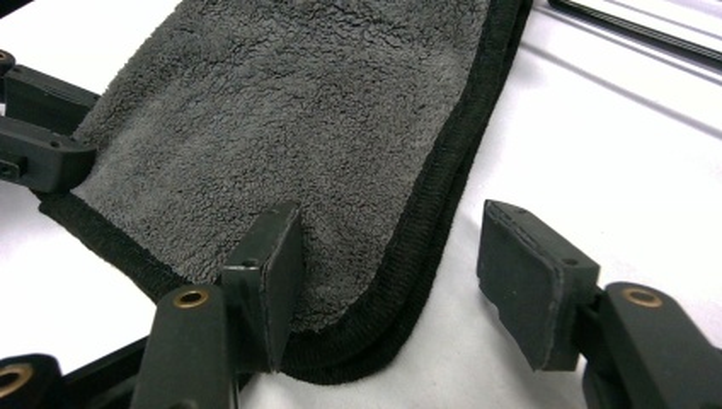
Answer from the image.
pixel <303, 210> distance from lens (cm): 11.5
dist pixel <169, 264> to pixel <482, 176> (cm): 10.4
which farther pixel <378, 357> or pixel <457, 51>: pixel <457, 51>
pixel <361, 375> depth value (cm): 10.1
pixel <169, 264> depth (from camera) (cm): 11.9
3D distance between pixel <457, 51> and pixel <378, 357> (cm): 10.6
